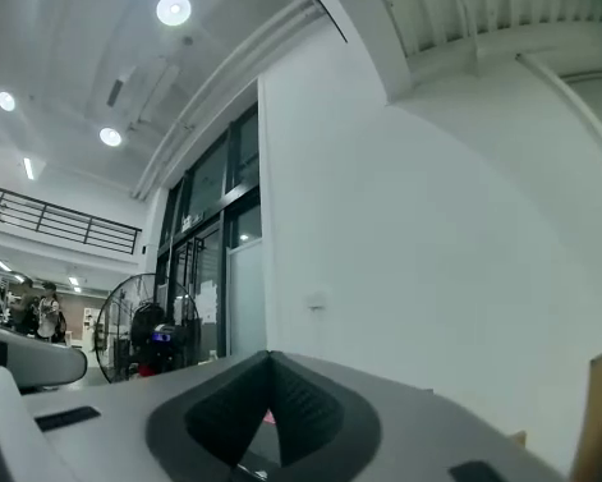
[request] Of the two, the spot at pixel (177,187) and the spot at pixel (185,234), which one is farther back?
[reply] the spot at pixel (177,187)
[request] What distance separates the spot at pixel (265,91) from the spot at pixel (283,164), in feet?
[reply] roughly 4.7 feet
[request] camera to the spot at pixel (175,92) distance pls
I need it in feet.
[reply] roughly 9.4 feet
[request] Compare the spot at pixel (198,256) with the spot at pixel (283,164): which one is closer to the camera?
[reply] the spot at pixel (283,164)
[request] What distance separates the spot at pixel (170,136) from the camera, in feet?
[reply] roughly 10.8 feet
